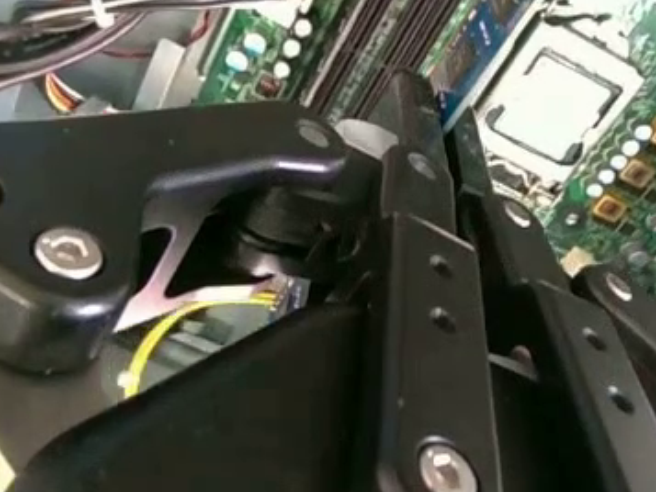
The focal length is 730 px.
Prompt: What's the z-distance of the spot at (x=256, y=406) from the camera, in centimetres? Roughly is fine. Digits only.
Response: 7

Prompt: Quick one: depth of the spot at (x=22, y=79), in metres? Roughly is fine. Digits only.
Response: 0.21

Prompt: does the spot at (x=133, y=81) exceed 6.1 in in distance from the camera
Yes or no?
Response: yes

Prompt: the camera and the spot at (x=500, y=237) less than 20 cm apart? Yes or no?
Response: yes

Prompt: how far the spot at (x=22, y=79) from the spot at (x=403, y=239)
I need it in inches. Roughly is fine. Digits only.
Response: 6

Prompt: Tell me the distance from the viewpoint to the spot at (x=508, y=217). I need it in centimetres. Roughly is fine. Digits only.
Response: 13

